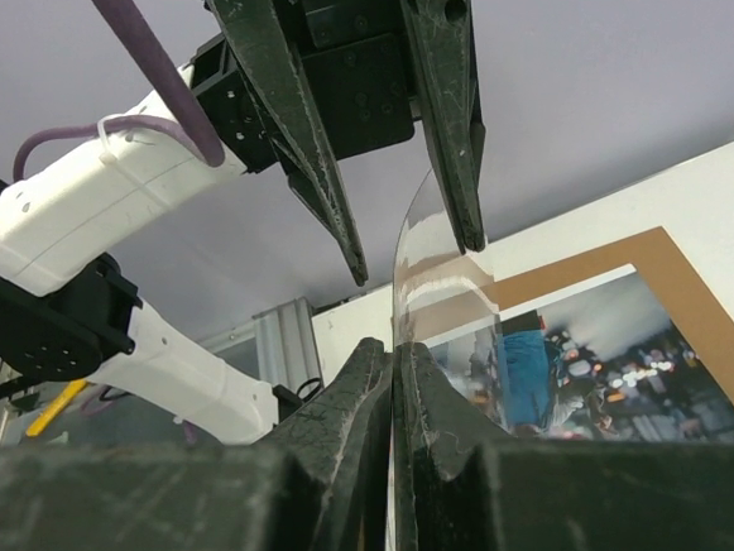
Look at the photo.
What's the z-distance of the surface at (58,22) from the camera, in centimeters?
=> 56.2 centimeters
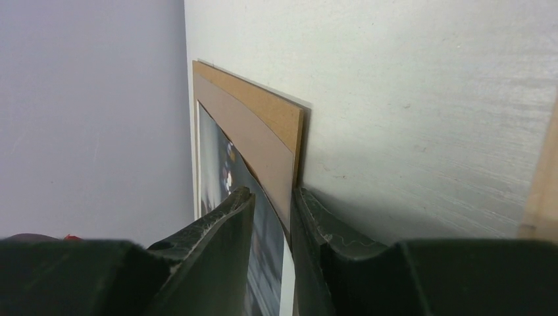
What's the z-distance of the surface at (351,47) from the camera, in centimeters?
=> 10.5 centimeters
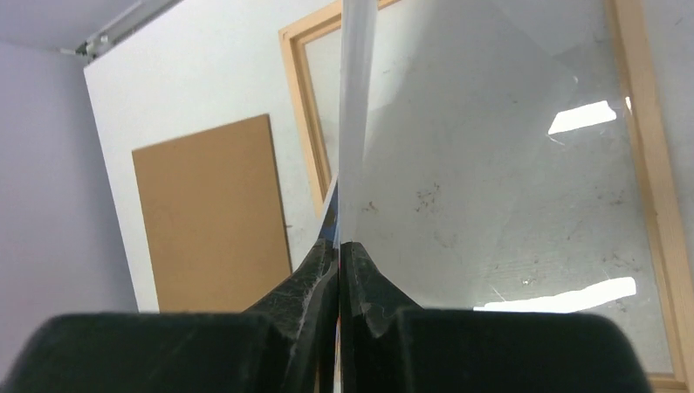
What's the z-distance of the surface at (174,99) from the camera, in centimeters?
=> 58.6 centimeters
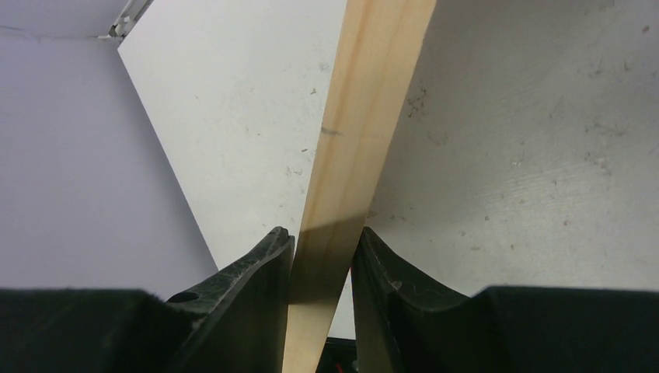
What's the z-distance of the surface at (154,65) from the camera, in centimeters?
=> 67.9 centimeters
